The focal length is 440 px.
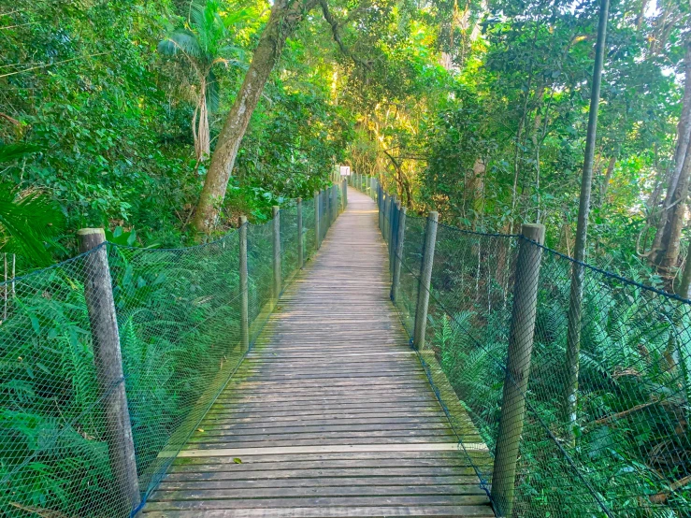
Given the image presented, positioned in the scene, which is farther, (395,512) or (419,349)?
(419,349)

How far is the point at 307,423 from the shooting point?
3.59 metres

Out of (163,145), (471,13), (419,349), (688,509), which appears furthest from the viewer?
(471,13)

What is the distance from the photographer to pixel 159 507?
264cm

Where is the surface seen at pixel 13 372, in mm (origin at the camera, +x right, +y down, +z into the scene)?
(-2260, 774, 2982)

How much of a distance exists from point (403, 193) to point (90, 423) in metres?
17.4

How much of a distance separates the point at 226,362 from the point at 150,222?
3.99 meters

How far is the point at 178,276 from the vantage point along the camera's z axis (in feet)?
14.8

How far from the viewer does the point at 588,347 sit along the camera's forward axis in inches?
234

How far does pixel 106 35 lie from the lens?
6.09 metres

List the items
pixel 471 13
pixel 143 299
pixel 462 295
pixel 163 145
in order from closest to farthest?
pixel 143 299 → pixel 462 295 → pixel 163 145 → pixel 471 13

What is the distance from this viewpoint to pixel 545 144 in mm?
8977

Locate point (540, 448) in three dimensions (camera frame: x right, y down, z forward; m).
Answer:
(1.57, 1.52, 3.52)

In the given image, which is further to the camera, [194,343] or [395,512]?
[194,343]

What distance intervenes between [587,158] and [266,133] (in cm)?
894

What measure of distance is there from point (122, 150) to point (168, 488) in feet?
19.5

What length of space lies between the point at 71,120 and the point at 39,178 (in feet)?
2.46

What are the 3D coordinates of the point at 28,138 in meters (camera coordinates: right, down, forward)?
(-3.38, -1.28, 4.67)

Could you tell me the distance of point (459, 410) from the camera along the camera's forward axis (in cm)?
365

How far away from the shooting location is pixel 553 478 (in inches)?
140

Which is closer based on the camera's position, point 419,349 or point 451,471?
point 451,471

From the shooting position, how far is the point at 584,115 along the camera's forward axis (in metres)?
8.10

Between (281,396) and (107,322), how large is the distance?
80.6 inches
